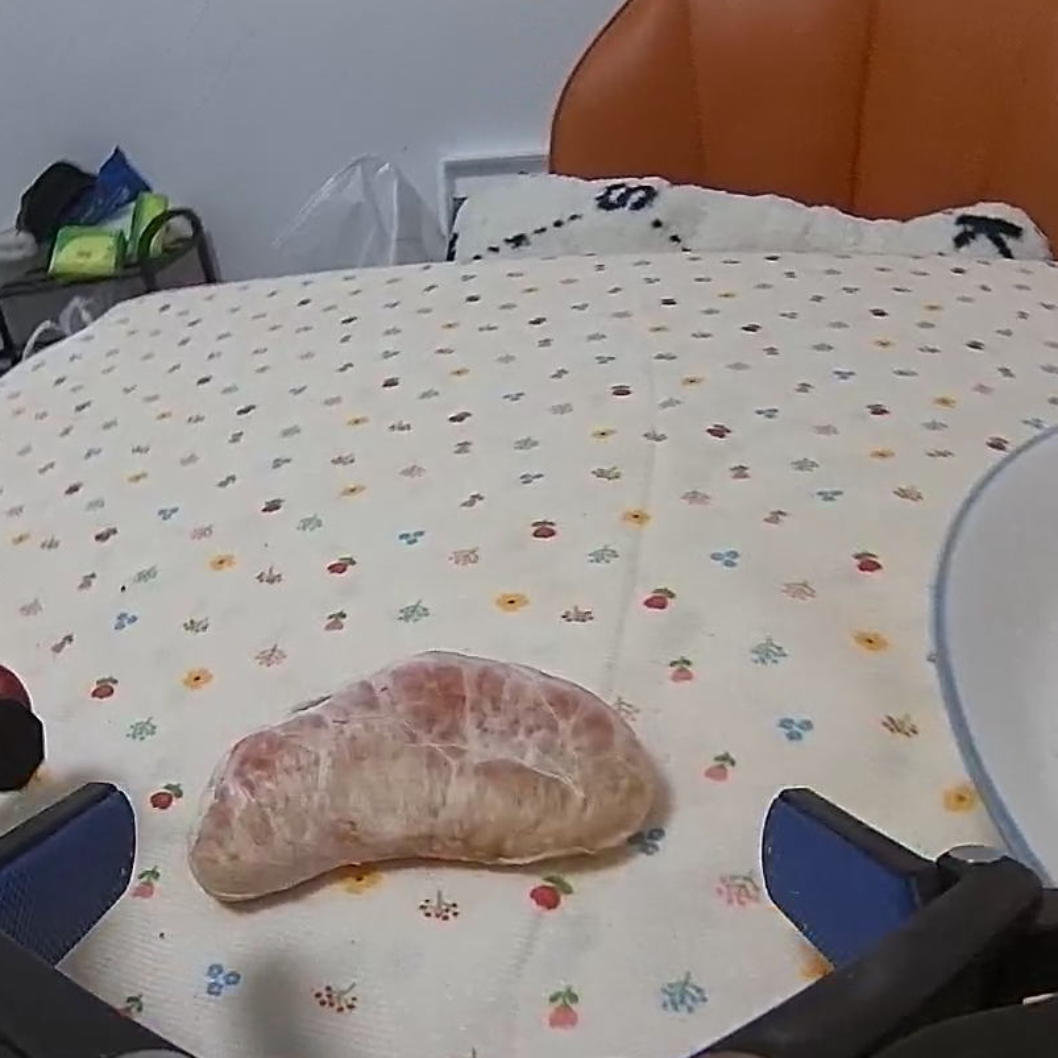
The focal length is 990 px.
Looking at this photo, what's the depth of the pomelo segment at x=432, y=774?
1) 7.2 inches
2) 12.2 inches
1
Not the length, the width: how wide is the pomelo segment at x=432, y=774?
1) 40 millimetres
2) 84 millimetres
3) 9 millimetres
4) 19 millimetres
1
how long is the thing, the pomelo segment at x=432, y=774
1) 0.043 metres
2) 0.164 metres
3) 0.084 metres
3
